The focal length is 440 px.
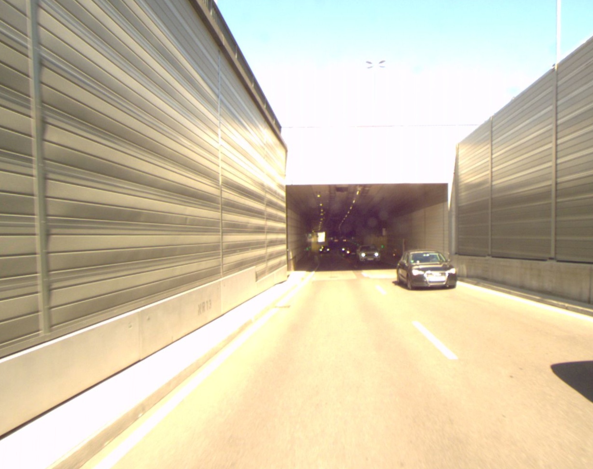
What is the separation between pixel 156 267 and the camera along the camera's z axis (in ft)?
21.4

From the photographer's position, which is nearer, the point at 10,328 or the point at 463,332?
the point at 10,328

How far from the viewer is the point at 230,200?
1095 cm

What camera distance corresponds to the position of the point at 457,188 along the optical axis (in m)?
21.0

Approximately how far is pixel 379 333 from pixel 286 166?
14.5 m

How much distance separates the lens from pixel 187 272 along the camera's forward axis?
7.88 meters

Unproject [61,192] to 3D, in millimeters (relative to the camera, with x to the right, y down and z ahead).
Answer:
(-2244, -390, 4489)

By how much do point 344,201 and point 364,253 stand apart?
4.96 meters

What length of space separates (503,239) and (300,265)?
68.1ft

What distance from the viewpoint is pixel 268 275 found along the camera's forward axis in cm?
1611

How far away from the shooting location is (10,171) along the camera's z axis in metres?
3.82

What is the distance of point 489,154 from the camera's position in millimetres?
16257

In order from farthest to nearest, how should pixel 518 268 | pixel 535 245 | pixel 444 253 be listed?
pixel 444 253, pixel 518 268, pixel 535 245

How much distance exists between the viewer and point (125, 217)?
5.68 m

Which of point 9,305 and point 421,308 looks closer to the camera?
point 9,305

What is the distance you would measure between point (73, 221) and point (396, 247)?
124ft

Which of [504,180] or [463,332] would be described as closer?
[463,332]

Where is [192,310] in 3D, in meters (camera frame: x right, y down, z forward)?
(-1.81, 1.36, 7.91)

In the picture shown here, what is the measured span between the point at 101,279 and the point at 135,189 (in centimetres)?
140

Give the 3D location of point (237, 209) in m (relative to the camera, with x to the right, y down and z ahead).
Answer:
(-1.47, -0.60, 11.55)

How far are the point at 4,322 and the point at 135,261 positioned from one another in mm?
2275

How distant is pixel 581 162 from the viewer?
986cm

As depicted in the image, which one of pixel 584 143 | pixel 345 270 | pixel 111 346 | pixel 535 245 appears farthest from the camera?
pixel 345 270
